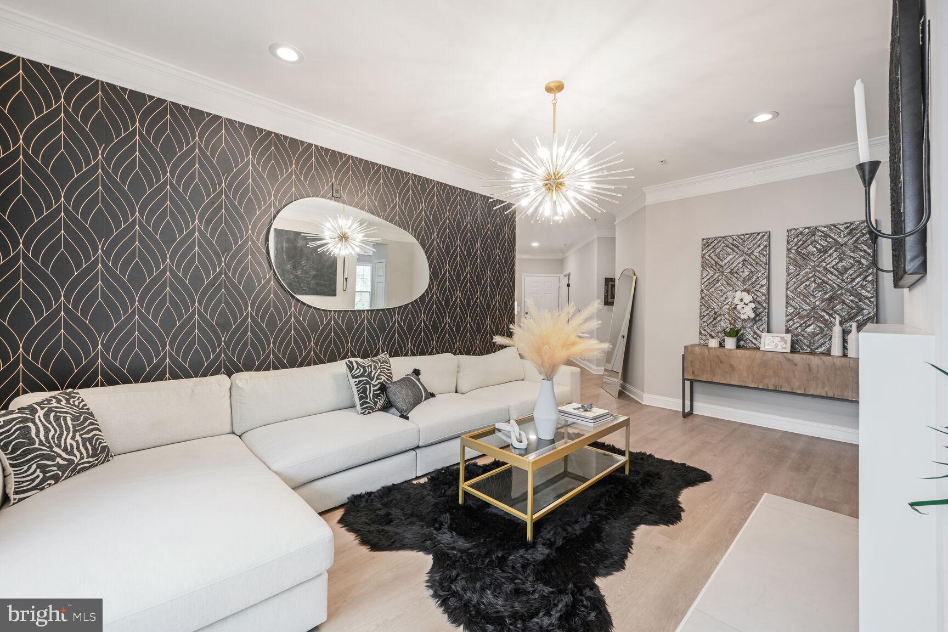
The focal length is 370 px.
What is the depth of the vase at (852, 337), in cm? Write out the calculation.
Opposite edges: (853, 322), (853, 357)
True size ≈ 31.7 cm
Size in pixels = 357 − 322 = 35 px
Distance = focal length × true size ÷ size in pixels = 370 × 31.7 ÷ 35 = 335.1 cm
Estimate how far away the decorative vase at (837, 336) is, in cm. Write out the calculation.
Opposite edges: (837, 315), (837, 356)
True size ≈ 37.2 cm
Size in pixels = 356 − 315 = 41 px
Distance = focal length × true size ÷ size in pixels = 370 × 37.2 ÷ 41 = 335.7 cm
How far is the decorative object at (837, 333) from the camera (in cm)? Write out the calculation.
Opposite edges: (837, 315), (837, 356)
True size ≈ 36.9 cm
Size in pixels = 356 − 315 = 41 px
Distance = focal length × true size ÷ size in pixels = 370 × 36.9 ÷ 41 = 333.0 cm
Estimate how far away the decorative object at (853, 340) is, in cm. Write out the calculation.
Opposite edges: (853, 322), (853, 357)
True size ≈ 31.6 cm
Size in pixels = 357 − 322 = 35 px
Distance = focal length × true size ÷ size in pixels = 370 × 31.6 ÷ 35 = 334.1 cm
